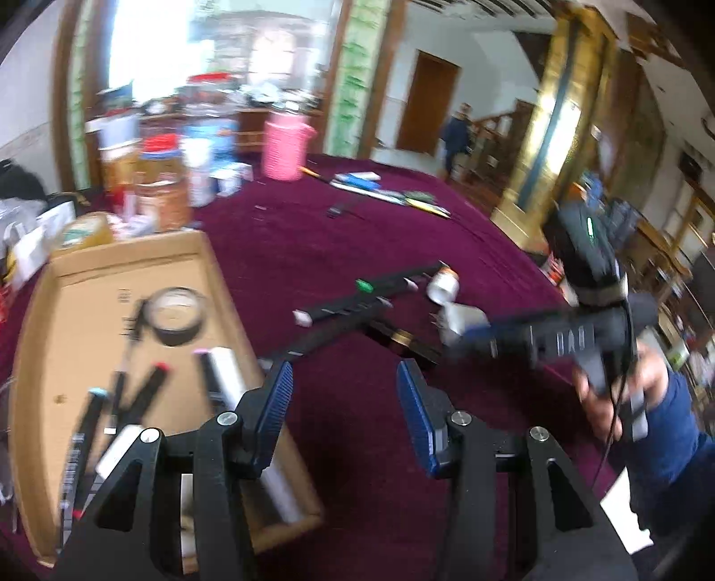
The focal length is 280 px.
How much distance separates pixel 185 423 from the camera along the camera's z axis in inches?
6.22

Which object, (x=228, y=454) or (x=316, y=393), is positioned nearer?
(x=228, y=454)

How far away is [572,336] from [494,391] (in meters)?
0.134

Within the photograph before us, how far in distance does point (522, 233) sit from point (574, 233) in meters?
2.214

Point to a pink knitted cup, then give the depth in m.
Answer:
[286,150], 0.482 m

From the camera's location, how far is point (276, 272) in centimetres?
31.4

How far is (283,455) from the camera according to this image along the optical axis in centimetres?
14.4

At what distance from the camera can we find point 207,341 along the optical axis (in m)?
0.216

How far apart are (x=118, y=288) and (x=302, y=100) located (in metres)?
1.202

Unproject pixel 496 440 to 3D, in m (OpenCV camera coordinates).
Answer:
(0.045, 0.043, 0.064)

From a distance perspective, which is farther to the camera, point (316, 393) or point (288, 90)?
point (288, 90)

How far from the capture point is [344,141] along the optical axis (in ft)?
4.355

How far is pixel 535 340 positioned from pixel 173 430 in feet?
0.808

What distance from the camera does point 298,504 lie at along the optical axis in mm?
131

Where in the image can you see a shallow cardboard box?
(215, 268)

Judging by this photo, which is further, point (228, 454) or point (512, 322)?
point (512, 322)

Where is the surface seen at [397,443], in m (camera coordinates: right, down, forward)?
(0.042, 0.116, 0.189)

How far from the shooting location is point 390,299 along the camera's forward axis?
0.313 meters

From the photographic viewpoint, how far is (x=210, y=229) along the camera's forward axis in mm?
355
